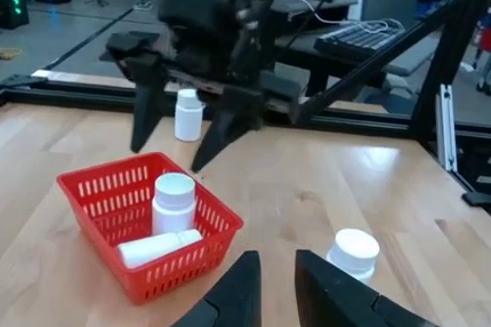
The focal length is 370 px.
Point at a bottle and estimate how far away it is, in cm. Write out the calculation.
Location: (139, 250)
Edges: (122, 257), (201, 237)
Apparent span = sqrt((201 - 122)^2 + (257 - 237)^2) = 81 px
Physical span: about 7.1 cm
Distance = focal length * physical span / apparent span = 370 * 7.1 / 81 = 32.4 cm
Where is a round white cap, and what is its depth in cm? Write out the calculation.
Location: (175, 183)
Edges: (155, 191), (194, 191)
Apparent span = 194 - 155 = 39 px
Physical span: about 3.4 cm
Distance = focal length * physical span / apparent span = 370 * 3.4 / 39 = 32.3 cm
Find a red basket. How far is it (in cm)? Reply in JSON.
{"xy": [109, 189], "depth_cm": 37.5}
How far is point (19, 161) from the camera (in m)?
0.471
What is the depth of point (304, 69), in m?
0.971
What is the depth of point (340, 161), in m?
0.574
